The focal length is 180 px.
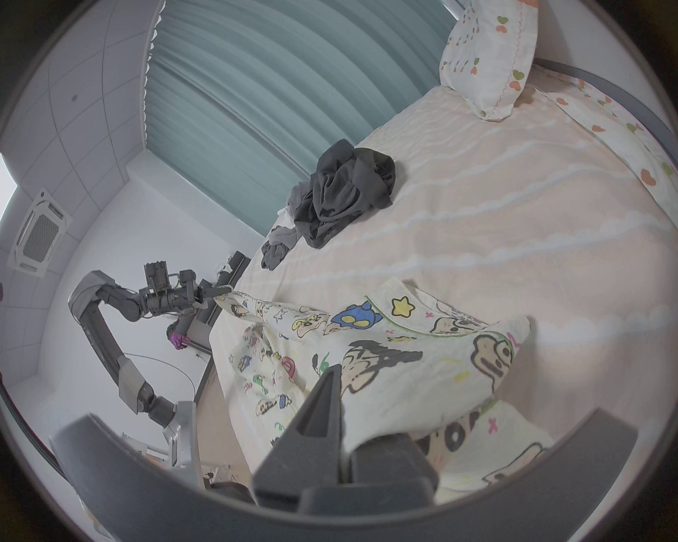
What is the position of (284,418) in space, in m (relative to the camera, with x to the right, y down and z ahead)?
(-0.065, 0.177, 0.178)

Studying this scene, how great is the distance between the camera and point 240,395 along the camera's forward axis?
0.339 meters

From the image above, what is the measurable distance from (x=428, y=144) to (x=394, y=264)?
31.6cm

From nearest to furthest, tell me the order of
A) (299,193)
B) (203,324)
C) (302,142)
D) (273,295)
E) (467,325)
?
1. (467,325)
2. (273,295)
3. (299,193)
4. (302,142)
5. (203,324)

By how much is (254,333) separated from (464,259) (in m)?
0.447

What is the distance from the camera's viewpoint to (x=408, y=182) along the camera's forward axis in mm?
303

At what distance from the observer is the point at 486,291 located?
130 mm

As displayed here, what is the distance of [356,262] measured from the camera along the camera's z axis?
0.960 feet

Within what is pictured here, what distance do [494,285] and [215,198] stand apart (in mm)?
3169

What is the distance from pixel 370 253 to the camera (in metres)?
0.279

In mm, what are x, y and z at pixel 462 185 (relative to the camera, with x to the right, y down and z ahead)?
(170, -119, 208)

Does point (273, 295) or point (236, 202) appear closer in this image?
point (273, 295)

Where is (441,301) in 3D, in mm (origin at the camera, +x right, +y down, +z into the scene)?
(95, 28, 154)

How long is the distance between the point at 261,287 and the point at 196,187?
278.6 cm

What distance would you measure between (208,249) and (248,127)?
6.042 ft

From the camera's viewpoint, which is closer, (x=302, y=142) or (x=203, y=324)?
(x=302, y=142)

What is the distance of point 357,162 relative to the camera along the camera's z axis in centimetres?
29.1

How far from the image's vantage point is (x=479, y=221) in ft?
0.541

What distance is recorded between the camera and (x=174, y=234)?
205.6cm

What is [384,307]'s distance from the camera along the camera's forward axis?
16.9cm

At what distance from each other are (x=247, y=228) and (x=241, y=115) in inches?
69.24

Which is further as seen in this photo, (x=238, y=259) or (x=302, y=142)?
(x=238, y=259)

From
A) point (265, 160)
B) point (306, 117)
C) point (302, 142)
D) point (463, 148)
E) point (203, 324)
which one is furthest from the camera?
point (203, 324)
